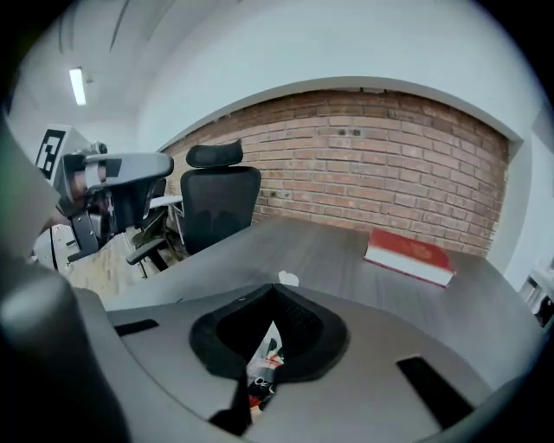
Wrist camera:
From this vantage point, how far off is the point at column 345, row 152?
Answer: About 57.0 cm.
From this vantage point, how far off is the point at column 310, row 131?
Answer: About 61.7 cm.
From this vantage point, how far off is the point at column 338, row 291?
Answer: About 24.2 cm.
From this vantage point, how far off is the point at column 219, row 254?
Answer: About 35.9 cm.
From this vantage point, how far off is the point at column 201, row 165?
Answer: About 67.9 cm.
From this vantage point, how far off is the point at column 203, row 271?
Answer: About 28.8 cm.
